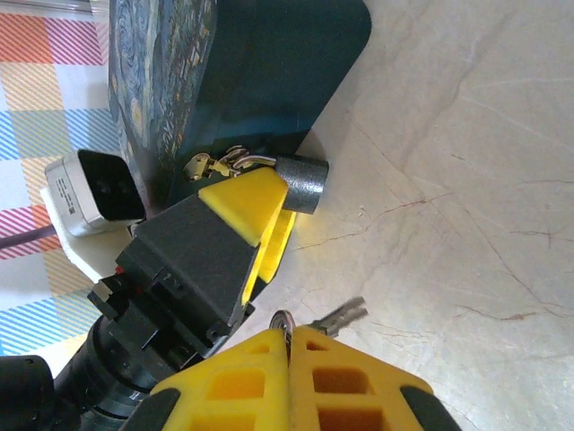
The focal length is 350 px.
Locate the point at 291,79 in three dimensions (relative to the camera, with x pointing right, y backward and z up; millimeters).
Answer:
(4, -151, 59)

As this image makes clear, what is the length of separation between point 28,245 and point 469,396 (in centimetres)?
73.4

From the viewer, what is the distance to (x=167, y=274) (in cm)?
15.4

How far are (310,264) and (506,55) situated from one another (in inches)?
5.83

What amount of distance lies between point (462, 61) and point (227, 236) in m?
0.11

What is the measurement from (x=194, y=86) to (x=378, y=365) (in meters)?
0.11

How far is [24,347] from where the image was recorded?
24.88 inches

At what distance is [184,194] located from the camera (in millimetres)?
194

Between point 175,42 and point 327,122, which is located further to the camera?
point 327,122

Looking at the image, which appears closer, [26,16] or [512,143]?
[512,143]

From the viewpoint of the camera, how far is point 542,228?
0.368 ft

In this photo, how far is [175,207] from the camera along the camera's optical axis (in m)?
0.15

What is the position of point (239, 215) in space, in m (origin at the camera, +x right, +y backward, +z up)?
(-0.018, -0.149, 0.001)

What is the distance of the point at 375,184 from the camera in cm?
16.6

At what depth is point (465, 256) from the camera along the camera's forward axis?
0.14m

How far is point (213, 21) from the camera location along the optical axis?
0.370 ft

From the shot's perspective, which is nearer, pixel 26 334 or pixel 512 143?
pixel 512 143
